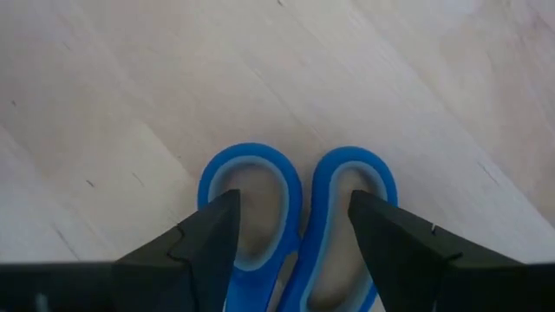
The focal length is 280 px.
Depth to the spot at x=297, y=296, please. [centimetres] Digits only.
10.1
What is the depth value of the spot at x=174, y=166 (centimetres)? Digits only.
11.0
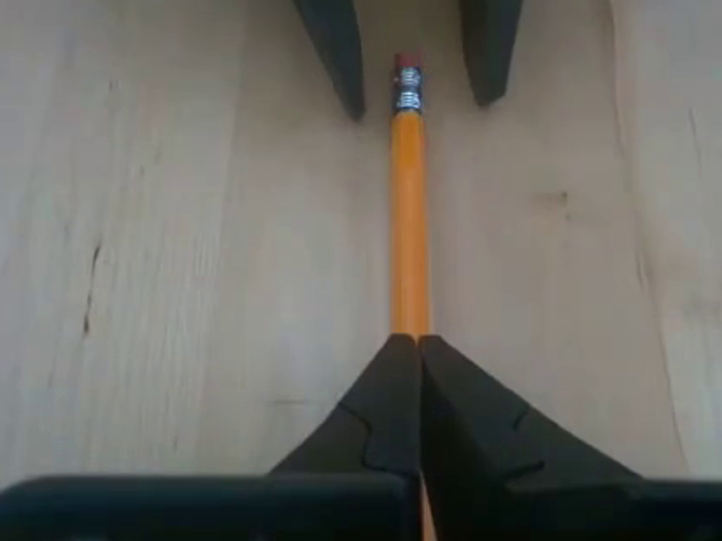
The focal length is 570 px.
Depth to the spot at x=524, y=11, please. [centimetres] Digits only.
11.7
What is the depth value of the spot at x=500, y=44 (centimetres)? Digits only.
10.5
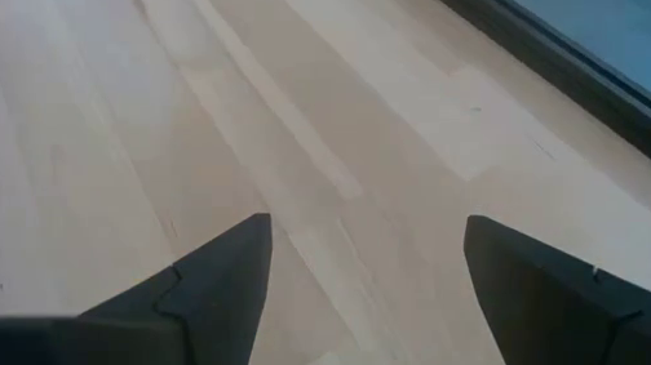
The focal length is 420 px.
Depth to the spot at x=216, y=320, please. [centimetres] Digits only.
7.0
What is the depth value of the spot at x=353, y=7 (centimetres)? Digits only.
30.3
